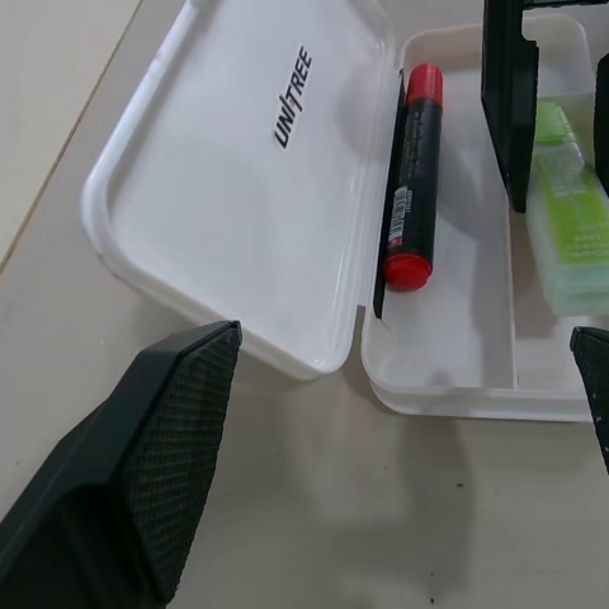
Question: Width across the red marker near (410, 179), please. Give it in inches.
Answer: Width-wise, the red marker near (410, 179) comes in at 0.6 in.

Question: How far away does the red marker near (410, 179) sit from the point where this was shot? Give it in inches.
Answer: Along the camera's viewing axis, the red marker near (410, 179) is 7.9 in out.

